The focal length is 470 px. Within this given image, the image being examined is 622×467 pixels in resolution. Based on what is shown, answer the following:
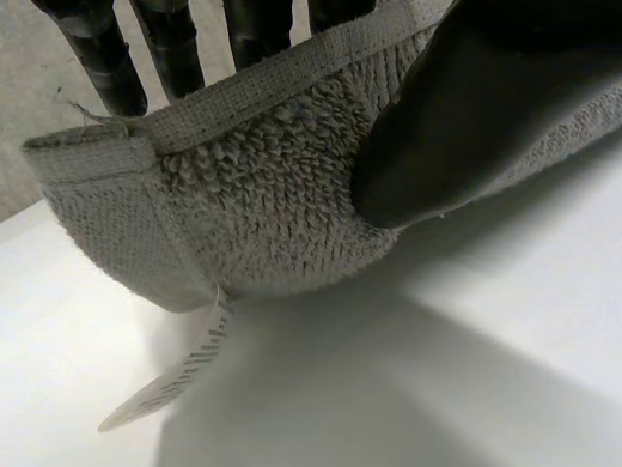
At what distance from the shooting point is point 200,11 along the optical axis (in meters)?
0.622

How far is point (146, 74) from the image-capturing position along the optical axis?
2.005 ft

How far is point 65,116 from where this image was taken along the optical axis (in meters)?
0.581

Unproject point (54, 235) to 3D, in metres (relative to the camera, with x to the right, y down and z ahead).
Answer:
(-0.239, 0.002, 0.443)

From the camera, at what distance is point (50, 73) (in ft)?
1.845

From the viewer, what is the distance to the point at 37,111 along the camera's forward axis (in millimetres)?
566

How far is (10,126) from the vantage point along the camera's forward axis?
1.827 ft

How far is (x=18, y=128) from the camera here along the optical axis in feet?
1.843

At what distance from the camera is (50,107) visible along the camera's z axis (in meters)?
0.571

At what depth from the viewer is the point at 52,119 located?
1.886ft
